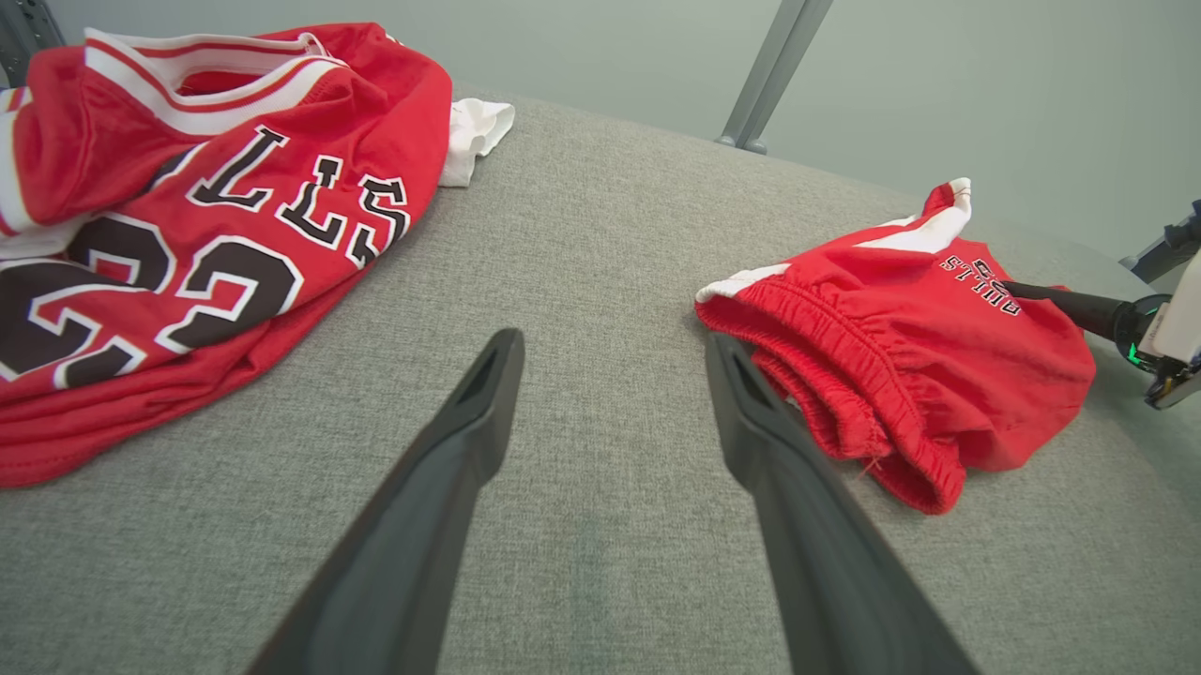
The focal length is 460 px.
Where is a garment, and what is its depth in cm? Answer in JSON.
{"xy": [935, 371], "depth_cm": 18.1}
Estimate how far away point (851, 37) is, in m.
0.600
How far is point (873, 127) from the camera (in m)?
0.692
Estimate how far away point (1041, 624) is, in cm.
17.6
